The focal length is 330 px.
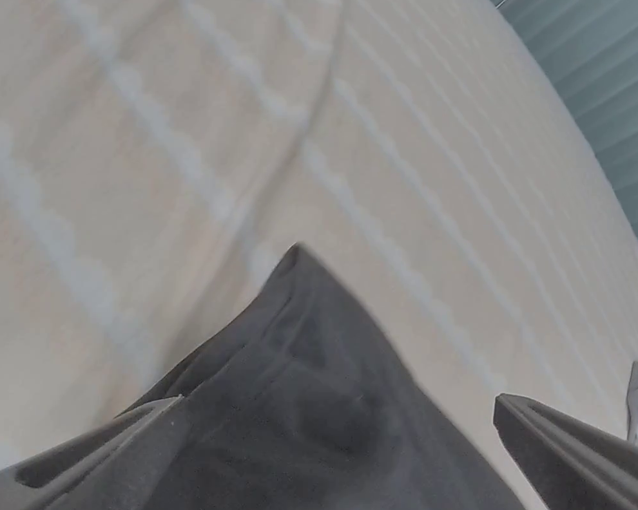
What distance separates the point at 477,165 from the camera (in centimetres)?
33.5

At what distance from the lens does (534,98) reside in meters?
0.63

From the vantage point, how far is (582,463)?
2.02 inches

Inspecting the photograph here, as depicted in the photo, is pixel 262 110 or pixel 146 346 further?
pixel 262 110

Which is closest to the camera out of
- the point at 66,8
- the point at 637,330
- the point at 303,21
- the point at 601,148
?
the point at 66,8

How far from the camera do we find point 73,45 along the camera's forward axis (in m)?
0.14

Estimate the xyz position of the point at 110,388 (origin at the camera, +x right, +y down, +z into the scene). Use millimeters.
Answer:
(-85, 55, 120)

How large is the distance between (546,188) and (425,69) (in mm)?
275

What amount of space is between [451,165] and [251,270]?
0.760 feet

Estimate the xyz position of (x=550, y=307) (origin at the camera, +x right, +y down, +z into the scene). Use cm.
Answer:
(26.5, 6.3, 33.4)

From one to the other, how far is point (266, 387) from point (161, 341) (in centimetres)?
5.0

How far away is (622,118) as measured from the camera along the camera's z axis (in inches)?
39.69

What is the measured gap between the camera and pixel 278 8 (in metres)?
0.24

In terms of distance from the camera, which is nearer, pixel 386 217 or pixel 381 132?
pixel 386 217

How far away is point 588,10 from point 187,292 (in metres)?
1.63

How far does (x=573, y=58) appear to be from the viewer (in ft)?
3.32

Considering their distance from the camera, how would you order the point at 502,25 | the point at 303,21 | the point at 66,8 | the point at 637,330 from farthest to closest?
1. the point at 502,25
2. the point at 637,330
3. the point at 303,21
4. the point at 66,8

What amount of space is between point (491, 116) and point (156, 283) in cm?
46.1

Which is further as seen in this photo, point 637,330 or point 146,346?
point 637,330

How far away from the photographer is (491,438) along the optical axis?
0.22 meters

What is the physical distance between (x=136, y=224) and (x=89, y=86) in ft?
0.28

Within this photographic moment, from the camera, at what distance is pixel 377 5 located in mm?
344

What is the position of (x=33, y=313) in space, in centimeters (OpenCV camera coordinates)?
(-11.6, 2.5, 11.2)
